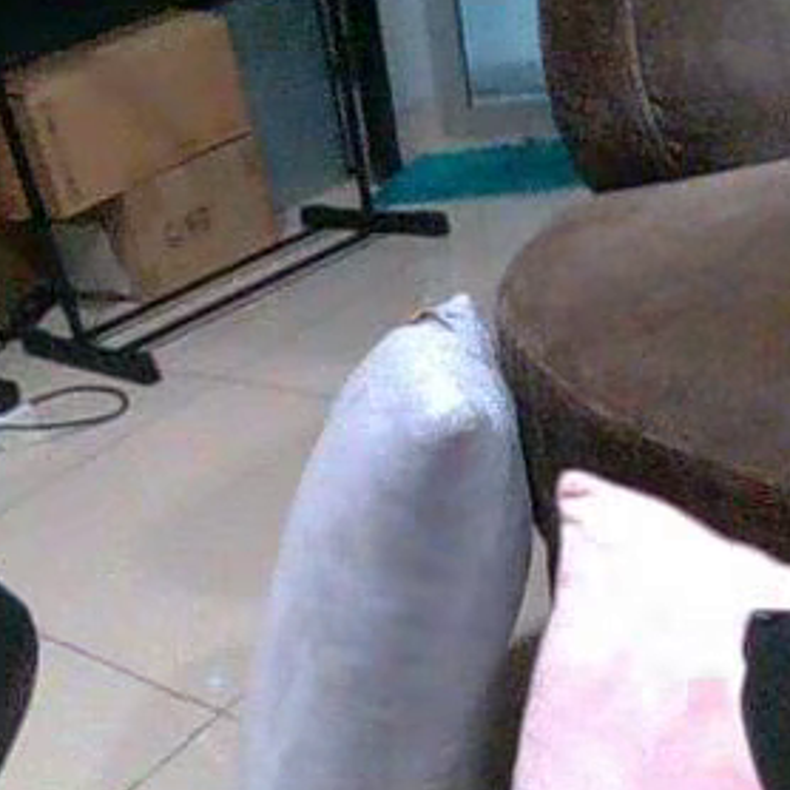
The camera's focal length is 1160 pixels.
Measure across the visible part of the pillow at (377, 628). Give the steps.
True span: about 16.0 cm
Opposite edges: (271, 602), (502, 660)
Apparent span = sqrt((502 - 271)^2 + (660 - 602)^2) = 238 px
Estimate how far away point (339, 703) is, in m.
0.739
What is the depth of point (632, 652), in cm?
52.5
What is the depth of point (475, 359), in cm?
71.7
